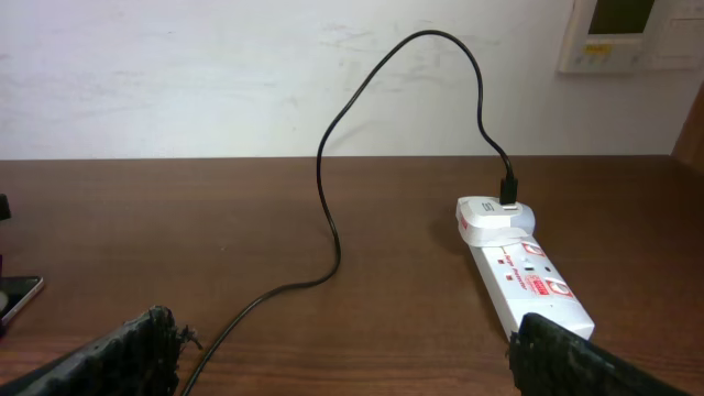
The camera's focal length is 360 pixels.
Find the phone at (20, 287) in the camera frame (x right, y forward, z up) and report its coordinates in m.
Answer:
-0.319, 0.344, -0.088
Quick one: the white adapter relative to the gripper fingertips, in m, axes x right, y forward, z up?
Answer:
0.154, 0.207, -0.044
